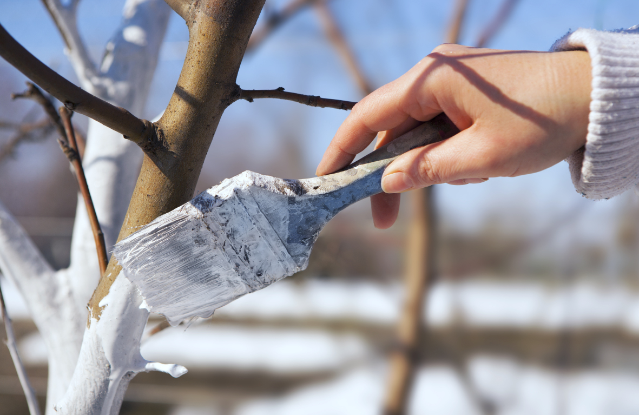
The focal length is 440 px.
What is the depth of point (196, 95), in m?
0.24
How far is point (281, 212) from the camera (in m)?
0.24
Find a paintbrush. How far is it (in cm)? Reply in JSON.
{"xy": [248, 231], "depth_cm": 23.3}
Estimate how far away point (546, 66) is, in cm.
23.0
